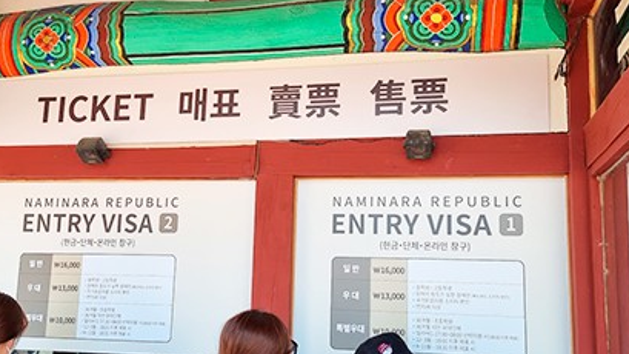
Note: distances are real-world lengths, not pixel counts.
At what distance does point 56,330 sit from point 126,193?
639 millimetres

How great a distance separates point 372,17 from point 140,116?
106cm

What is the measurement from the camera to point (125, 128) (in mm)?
2830

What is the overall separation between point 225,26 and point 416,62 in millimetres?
761

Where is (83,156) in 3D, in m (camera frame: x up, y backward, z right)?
(0.09, -2.74, -0.96)

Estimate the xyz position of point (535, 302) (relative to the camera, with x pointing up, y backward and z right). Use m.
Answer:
(-0.44, -2.39, 0.78)

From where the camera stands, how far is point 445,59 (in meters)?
2.63

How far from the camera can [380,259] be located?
8.30 ft

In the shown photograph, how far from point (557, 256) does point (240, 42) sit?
142 cm

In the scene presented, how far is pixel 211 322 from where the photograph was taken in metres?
2.63

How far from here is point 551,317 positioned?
238 centimetres

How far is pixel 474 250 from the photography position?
8.11ft

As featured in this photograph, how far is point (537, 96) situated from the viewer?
98.8 inches

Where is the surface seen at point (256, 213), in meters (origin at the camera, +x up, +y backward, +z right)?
(-0.14, -2.62, -0.23)

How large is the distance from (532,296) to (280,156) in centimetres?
107

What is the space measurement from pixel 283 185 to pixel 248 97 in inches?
16.4

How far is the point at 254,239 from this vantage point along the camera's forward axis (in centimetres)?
261

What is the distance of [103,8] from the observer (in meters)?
2.77
